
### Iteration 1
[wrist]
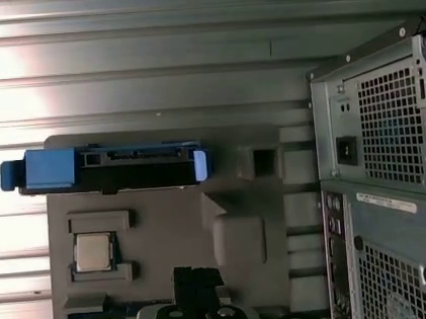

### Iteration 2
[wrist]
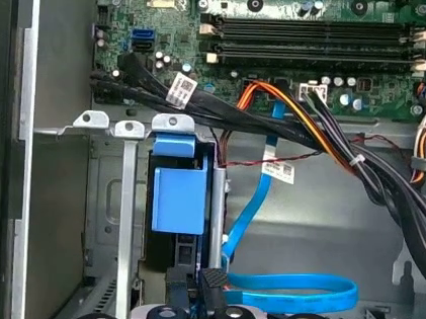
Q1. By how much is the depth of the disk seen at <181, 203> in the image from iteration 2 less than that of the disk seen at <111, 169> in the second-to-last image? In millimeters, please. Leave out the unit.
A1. 54

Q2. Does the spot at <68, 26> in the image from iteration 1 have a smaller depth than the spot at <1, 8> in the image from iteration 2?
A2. No

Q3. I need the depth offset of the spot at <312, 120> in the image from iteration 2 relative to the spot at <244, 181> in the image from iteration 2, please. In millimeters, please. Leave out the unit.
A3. -70

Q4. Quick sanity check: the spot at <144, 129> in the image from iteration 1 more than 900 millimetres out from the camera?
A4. No

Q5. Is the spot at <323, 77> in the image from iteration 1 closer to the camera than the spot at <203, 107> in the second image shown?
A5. No

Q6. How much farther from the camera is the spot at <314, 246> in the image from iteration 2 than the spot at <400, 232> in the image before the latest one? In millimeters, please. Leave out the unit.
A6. 60

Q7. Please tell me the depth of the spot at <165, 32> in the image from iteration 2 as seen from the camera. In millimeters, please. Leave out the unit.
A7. 296

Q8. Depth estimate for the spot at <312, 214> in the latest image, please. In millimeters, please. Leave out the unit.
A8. 325

